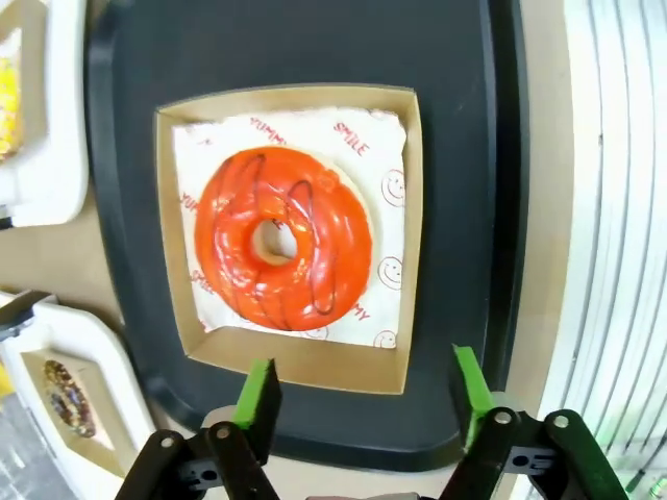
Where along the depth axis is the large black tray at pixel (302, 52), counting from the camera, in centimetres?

I'd say 17.3 cm.

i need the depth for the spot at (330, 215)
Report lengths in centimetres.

I'd estimate 16.3 cm.

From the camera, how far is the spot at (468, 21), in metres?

Roughly 0.149 m.

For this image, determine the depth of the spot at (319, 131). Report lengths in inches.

The spot at (319, 131) sits about 6.8 in away.

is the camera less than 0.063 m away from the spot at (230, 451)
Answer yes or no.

no

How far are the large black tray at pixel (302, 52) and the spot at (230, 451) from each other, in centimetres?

18.2 cm

